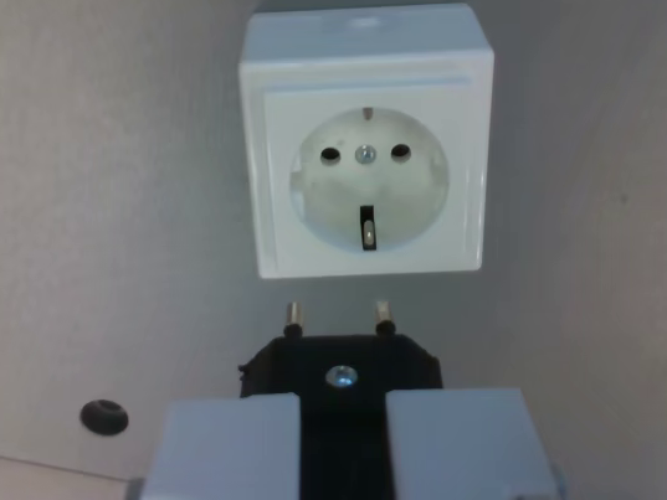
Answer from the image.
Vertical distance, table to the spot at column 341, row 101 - 2 inches
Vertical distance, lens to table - 9 inches
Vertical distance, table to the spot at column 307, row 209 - 2 inches
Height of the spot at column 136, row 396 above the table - 0 inches
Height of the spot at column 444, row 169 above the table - 2 inches
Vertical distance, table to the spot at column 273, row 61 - 2 inches
